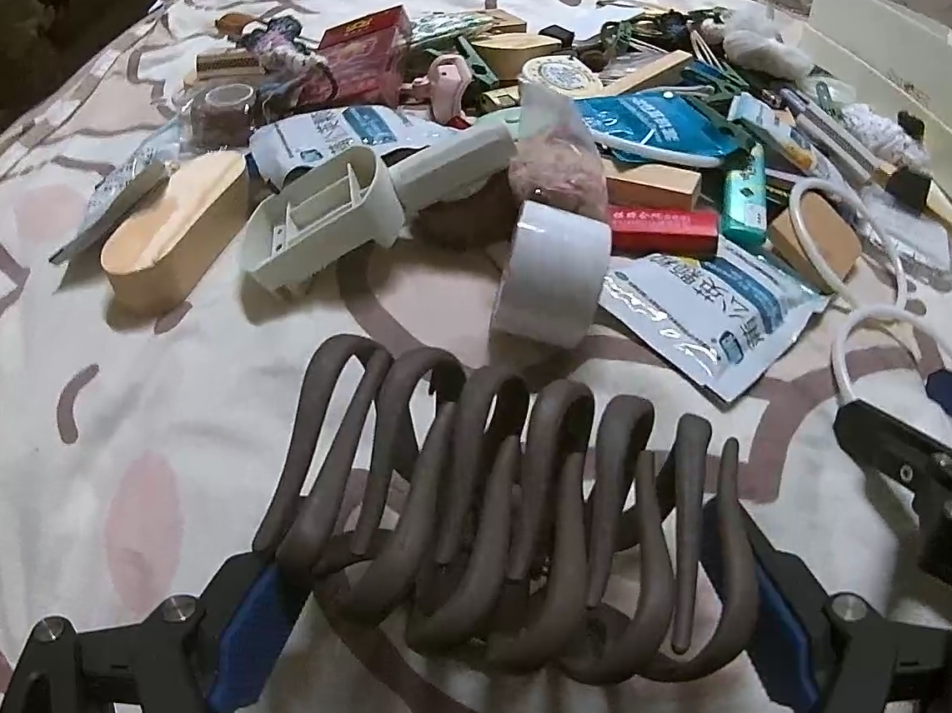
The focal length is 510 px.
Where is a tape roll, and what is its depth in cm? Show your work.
Location: (557, 267)
Edges: (535, 340), (571, 213)
Size in pixels = sqrt((571 - 535)^2 + (340 - 213)^2) = 132 px
Real size: about 4.0 cm
Distance = focal length * real size / size in pixels = 510 * 4.0 / 132 = 15.5 cm
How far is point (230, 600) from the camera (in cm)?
7.2
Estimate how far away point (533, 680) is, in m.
0.105
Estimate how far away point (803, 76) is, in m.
0.309
